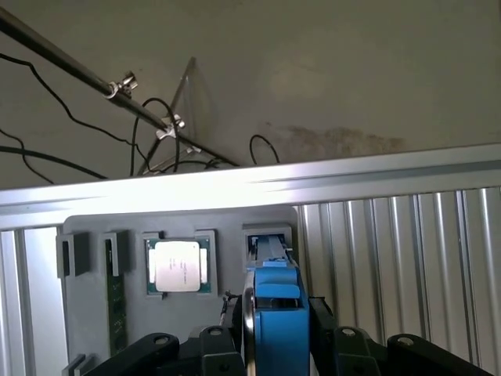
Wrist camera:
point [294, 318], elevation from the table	16.7 cm.
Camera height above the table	28.0 cm.
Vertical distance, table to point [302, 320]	16.7 cm.
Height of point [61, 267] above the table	2.7 cm.
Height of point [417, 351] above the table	19.2 cm.
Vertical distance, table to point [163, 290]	2.0 cm.
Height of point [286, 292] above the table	16.5 cm.
